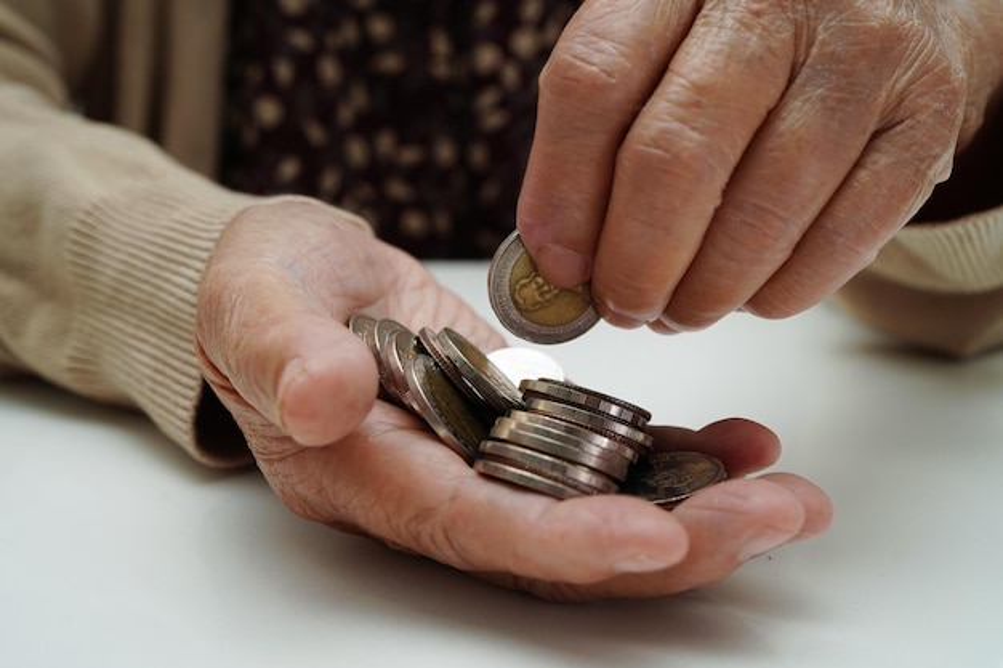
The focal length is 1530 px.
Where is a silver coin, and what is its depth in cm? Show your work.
Location: (548, 466)
Edges: (481, 446), (617, 489)
Span in pixels = √((617 − 481)² + (489 − 446)²) = 143 px
True span ≈ 2.5 cm
Depth = focal length × true span ÷ span in pixels = 1530 × 2.5 ÷ 143 = 26.7 cm
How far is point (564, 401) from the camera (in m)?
0.290
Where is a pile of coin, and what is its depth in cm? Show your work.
Location: (526, 422)
Edges: (350, 325), (705, 486)
Span in pixels = √((705 − 350)² + (486 − 325)²) = 390 px
True span ≈ 7.3 cm
Depth = focal length × true span ÷ span in pixels = 1530 × 7.3 ÷ 390 = 28.6 cm
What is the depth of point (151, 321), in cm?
35.3
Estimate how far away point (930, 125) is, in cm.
28.8
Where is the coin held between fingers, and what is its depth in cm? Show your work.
Location: (535, 298)
Edges: (491, 263), (582, 334)
Span in pixels = √((582 − 491)² + (334 − 263)²) = 115 px
True span ≈ 2.4 cm
Depth = focal length × true span ÷ span in pixels = 1530 × 2.4 ÷ 115 = 31.9 cm
